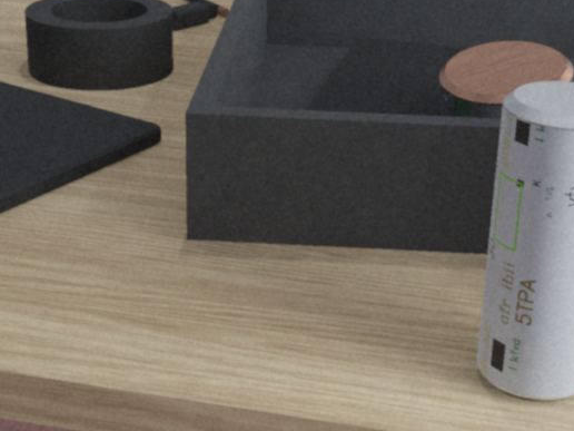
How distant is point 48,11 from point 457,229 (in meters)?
0.422

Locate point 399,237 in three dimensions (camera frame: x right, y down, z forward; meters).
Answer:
(0.063, 0.012, 0.656)

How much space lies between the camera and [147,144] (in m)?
0.787

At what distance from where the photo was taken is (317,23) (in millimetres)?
1004

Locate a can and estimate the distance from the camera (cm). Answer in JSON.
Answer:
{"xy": [552, 237], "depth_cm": 48.5}

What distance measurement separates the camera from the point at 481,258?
2.138ft

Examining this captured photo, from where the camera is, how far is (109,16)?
0.971 metres

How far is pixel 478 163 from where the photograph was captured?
635mm

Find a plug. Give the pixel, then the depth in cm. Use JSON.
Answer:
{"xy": [193, 15], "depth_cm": 106.0}

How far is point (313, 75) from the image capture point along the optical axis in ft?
3.076

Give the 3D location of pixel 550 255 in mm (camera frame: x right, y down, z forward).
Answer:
(109, 17, 489)

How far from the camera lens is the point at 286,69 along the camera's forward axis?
3.114ft

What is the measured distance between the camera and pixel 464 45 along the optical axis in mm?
1003
